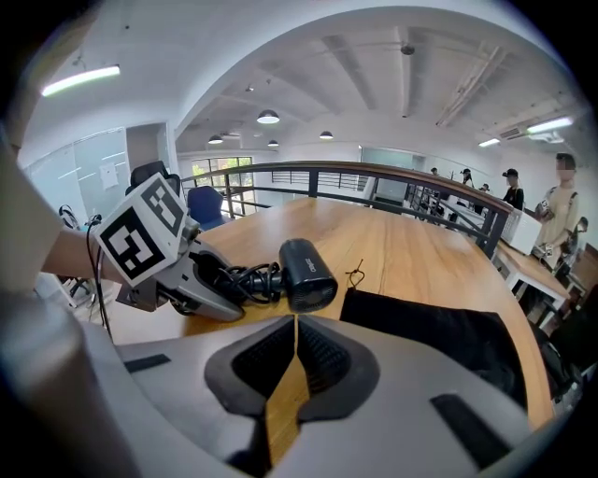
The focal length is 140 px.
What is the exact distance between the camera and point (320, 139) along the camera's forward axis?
5.228 m

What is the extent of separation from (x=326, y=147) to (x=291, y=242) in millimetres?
6737

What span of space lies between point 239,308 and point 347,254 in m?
0.257

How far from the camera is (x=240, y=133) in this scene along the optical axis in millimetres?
4704

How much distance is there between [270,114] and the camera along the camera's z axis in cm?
233.4

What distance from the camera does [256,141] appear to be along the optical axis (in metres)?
5.388

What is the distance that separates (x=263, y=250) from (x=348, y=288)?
8.43 inches

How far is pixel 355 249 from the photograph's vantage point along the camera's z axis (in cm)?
34.4

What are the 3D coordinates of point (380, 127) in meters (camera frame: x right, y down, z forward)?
(3.086, -4.386, 3.948)

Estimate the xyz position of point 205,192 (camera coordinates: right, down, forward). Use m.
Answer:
(-1.053, -0.579, 1.369)

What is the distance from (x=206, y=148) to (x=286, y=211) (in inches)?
245.75

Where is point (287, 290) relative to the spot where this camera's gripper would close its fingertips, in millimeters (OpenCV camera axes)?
(-7, 7, 69)

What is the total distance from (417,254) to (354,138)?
6.402 metres

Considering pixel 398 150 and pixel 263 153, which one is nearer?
pixel 398 150

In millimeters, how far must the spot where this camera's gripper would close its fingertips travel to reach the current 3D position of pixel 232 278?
101

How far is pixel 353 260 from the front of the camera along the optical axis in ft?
1.001

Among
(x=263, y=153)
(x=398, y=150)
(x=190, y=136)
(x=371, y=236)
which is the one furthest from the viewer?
(x=263, y=153)

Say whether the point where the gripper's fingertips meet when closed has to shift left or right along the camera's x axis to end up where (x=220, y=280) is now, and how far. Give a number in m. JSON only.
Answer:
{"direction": "left", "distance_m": 0.099}

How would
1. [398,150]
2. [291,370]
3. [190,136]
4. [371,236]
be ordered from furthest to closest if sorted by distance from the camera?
[398,150] → [190,136] → [371,236] → [291,370]

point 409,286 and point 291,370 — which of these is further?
point 409,286

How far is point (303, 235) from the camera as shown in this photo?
40.9 cm

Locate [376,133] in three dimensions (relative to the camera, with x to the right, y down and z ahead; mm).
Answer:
(2978, -4235, 4197)

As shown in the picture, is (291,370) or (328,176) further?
(328,176)

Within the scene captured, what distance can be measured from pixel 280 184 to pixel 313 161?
21.442ft

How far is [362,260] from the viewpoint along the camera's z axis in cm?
30.5

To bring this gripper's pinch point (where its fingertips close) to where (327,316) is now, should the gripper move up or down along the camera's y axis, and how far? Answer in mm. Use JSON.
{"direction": "down", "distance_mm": 52}

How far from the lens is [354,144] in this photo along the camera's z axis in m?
4.837
